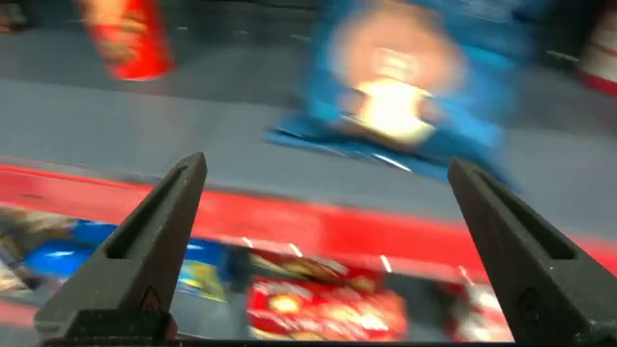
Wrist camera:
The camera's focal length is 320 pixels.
| the blue bag at x=396, y=87 / the spot at pixel x=89, y=225 distance | 60.7 centimetres |
| distance camera to the blue bag at x=396, y=87 | 25.0 centimetres |
| the spot at pixel x=43, y=142–the can at x=130, y=43 distance | 15.0 centimetres |
| the can at x=130, y=43/the spot at pixel x=218, y=251 farther from lens | The spot at pixel x=218, y=251 |
